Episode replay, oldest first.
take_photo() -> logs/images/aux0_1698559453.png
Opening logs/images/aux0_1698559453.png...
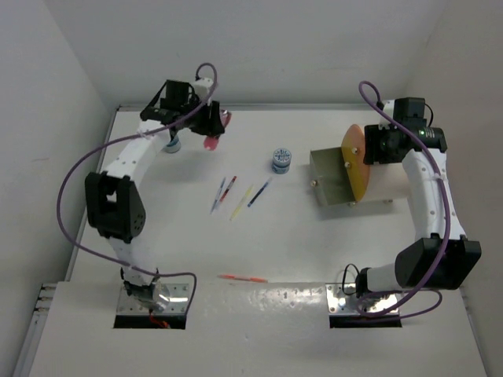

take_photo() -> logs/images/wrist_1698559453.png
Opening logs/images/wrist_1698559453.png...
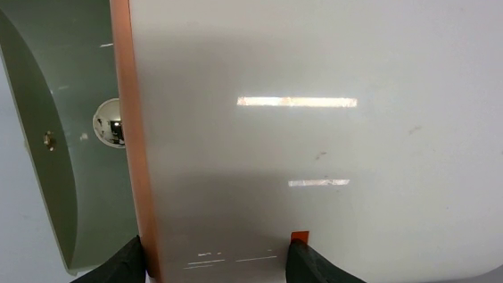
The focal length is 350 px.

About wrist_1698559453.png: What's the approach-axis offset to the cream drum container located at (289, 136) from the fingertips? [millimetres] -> 9
